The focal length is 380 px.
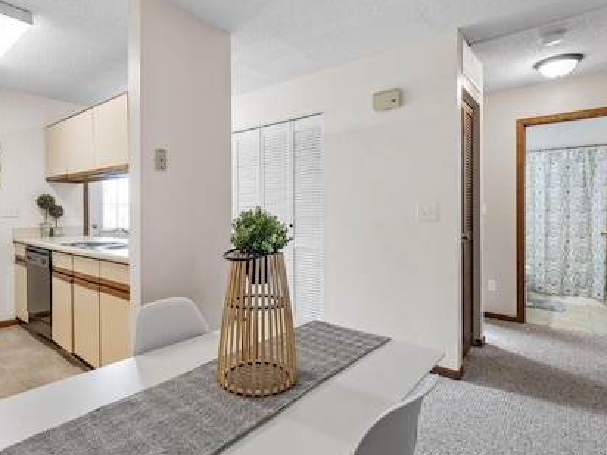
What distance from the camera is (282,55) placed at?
296 centimetres

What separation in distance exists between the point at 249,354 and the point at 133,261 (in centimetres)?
129

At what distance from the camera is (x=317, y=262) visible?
138 inches

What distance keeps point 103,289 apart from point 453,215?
7.84ft

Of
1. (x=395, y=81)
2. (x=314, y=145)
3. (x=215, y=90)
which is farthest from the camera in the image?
(x=314, y=145)

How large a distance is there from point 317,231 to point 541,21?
2.16 m

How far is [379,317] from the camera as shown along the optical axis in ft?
10.0

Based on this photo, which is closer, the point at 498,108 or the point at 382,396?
the point at 382,396

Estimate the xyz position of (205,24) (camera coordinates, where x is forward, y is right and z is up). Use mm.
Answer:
(2366, -643, 1318)

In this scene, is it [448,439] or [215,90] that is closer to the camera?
[448,439]

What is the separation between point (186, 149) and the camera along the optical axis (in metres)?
2.26

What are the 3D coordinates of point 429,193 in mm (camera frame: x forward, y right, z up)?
(2798, 867, 247)

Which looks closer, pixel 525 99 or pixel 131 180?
pixel 131 180

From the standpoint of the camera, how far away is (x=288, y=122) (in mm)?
3620

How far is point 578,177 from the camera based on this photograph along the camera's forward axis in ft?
16.8

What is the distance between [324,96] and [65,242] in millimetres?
2750

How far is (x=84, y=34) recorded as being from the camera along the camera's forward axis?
2.43 meters

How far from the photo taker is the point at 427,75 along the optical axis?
2.77 m

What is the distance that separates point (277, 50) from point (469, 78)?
146 centimetres

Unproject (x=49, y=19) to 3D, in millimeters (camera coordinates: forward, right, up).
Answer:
(2215, -1617, 1319)

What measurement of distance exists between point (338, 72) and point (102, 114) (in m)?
2.01

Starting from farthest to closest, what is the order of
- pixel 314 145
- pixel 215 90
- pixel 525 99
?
pixel 525 99, pixel 314 145, pixel 215 90

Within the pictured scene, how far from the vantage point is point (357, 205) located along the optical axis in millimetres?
3162
